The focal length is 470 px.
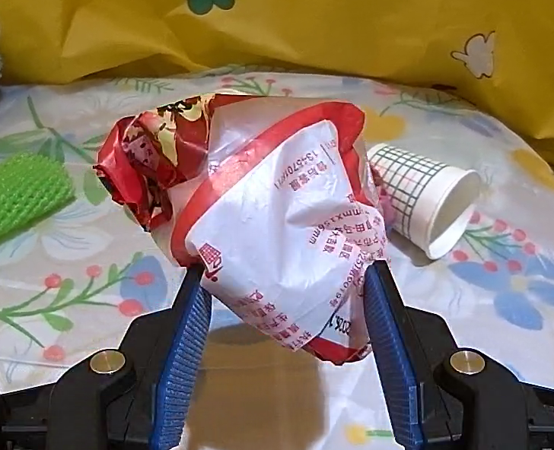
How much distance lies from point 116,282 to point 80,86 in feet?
0.839

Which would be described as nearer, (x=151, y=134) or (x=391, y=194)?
(x=151, y=134)

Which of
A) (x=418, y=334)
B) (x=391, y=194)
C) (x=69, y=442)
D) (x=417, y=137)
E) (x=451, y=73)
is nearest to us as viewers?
(x=69, y=442)

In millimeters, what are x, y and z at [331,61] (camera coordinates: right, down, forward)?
(60, -179, 487)

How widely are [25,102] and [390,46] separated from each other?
38.0cm

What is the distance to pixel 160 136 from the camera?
0.407 feet

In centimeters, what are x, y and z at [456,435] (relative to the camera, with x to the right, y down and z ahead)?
(2.9, 3.6, 6.7)

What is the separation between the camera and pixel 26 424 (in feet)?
0.229

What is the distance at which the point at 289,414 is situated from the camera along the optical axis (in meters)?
0.214

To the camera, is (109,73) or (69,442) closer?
(69,442)

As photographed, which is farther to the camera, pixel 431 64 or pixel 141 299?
pixel 431 64

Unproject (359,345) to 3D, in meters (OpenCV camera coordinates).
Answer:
(0.023, 0.034, 0.127)

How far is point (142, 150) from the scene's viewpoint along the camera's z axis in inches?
4.93

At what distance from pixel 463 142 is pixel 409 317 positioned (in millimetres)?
383

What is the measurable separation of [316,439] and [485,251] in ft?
0.677

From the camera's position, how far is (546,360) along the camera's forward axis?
0.823 feet

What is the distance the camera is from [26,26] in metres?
0.355

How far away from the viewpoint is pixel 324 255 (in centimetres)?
11.7

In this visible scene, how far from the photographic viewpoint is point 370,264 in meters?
0.120

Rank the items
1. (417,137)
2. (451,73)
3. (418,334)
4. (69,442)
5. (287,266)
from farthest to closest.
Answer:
(451,73)
(417,137)
(287,266)
(418,334)
(69,442)

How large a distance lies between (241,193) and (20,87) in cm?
40.6

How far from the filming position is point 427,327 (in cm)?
9.1

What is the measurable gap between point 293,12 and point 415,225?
0.936 ft
